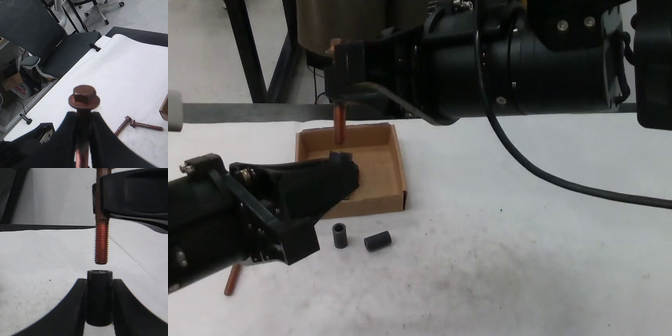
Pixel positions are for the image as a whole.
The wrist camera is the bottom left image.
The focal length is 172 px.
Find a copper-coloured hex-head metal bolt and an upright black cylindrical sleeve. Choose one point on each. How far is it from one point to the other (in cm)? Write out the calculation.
Copper-coloured hex-head metal bolt: at (101, 243), depth ~ 11.3 cm
Upright black cylindrical sleeve: at (99, 287), depth ~ 10.7 cm
Difference across the image ~ 2.8 cm
Depth difference = 11.3 - 10.7 = 0.6 cm
Distance = sqrt(difference across the image**2 + depth difference**2) = sqrt(2.8**2 + 0.6**2) = 2.9 cm
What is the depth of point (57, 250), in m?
0.601
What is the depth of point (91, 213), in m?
0.960
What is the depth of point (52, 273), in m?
0.501
